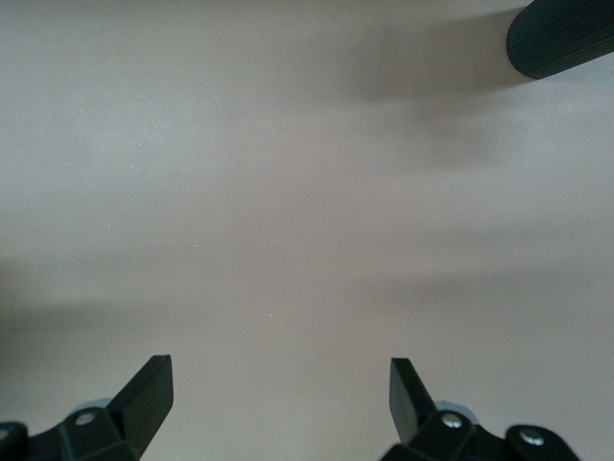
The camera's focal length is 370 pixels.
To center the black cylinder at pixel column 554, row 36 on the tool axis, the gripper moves 28 centimeters right and 24 centimeters up.
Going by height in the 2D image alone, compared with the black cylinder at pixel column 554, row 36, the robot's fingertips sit lower.
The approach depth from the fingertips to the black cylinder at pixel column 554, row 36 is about 26 centimeters.
